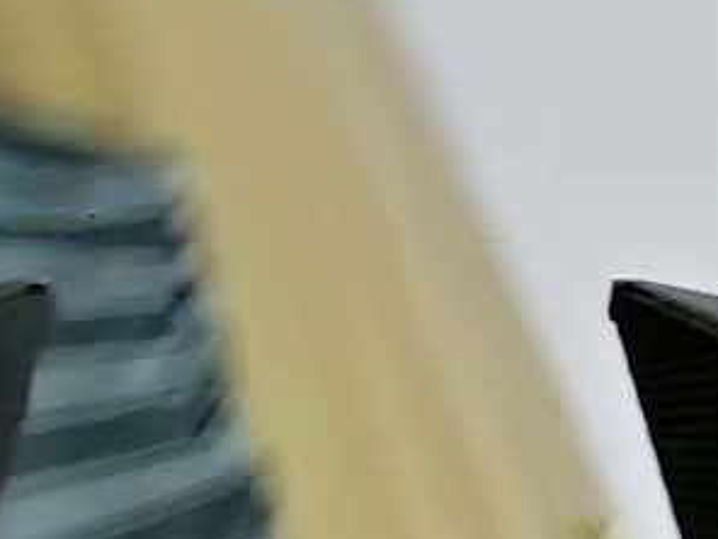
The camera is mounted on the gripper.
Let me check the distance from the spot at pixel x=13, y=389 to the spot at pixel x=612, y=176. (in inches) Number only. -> 27.3
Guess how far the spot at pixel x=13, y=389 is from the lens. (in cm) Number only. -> 8.5
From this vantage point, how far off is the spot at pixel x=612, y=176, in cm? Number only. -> 71.5
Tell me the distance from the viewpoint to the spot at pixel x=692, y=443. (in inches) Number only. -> 3.3
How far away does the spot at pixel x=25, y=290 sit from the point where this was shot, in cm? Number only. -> 8.8
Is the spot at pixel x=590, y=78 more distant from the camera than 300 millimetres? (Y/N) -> Y
